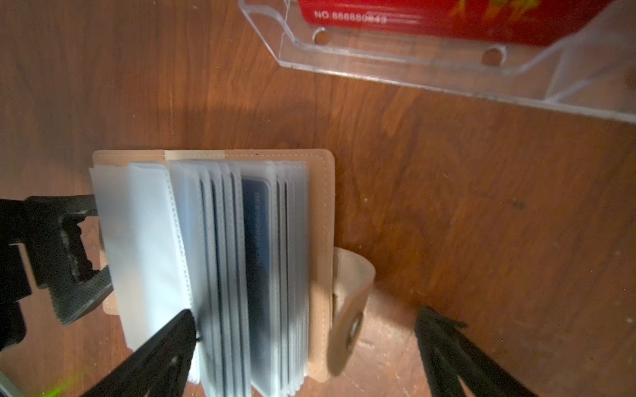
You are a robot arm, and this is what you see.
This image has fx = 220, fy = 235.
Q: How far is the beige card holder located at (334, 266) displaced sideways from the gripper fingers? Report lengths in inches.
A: 0.4 inches to the right
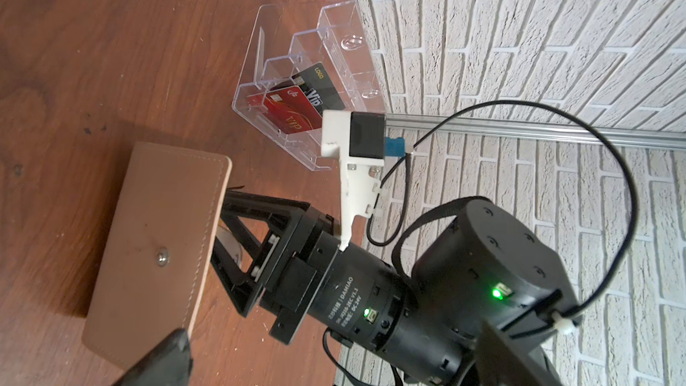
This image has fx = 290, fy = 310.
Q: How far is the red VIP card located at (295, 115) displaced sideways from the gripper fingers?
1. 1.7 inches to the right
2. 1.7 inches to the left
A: 2
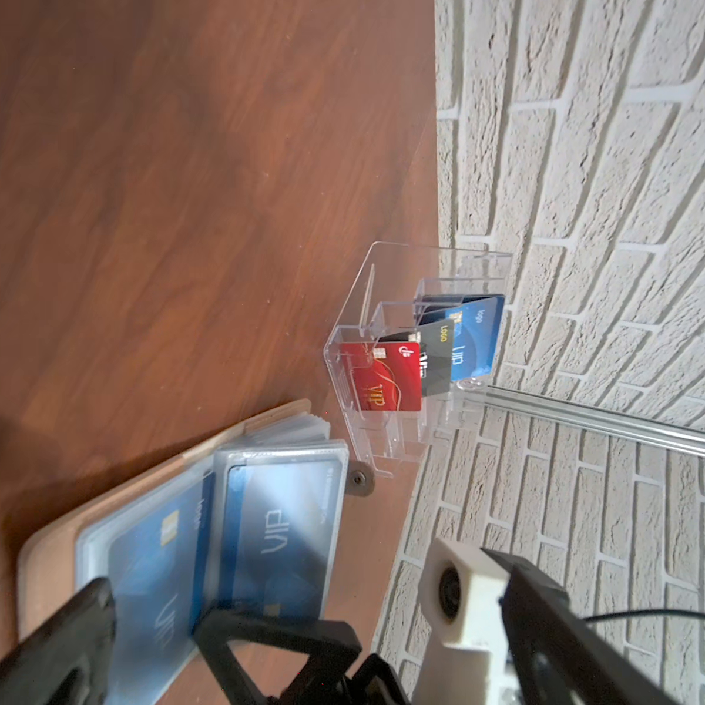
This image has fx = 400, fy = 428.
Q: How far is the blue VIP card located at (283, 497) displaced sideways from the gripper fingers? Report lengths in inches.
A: 0.5 inches to the left
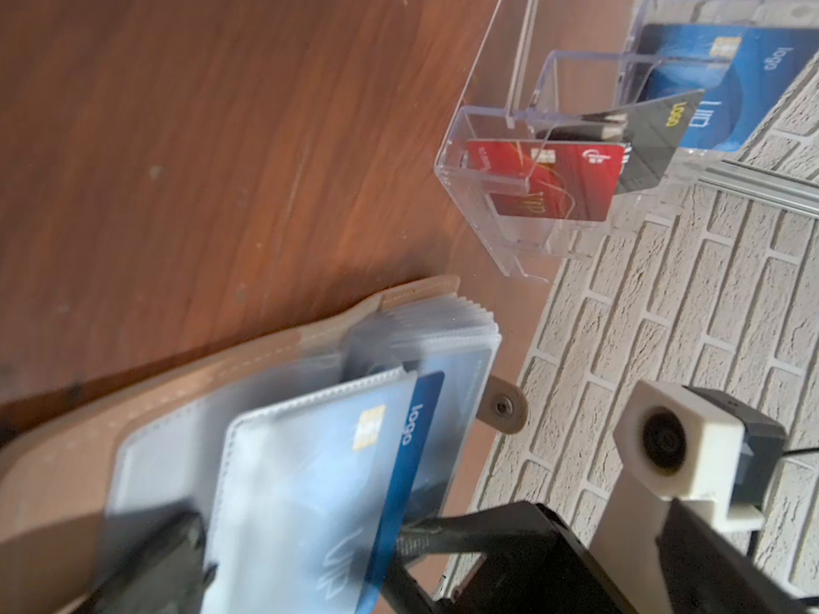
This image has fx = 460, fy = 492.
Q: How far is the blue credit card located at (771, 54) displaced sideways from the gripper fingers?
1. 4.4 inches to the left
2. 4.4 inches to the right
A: 2
